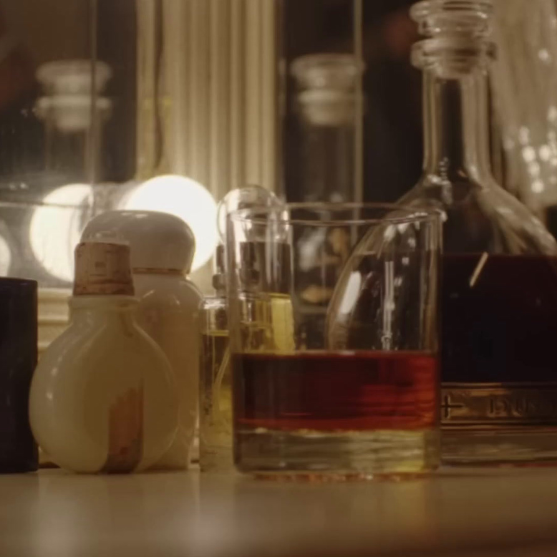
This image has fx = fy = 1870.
**narrower than 3.8 cm, the glass tumbler seen at (334, 339)? Write 1 for yes and 0 for no.**
0

**How much length does the white ceramic bottle seen at (164, 304) have?**
It's about 10.2 cm long.

**how far away is the cork stopper seen at (103, 269) from the glass tumbler seen at (334, 339)**
~10.5 cm

**I'm curious how wide the cork stopper seen at (103, 269) is.**
The cork stopper seen at (103, 269): about 2.3 cm.

**Could you estimate how far the white ceramic bottle seen at (164, 304) is from the camera?**
I'd say 74.2 cm.

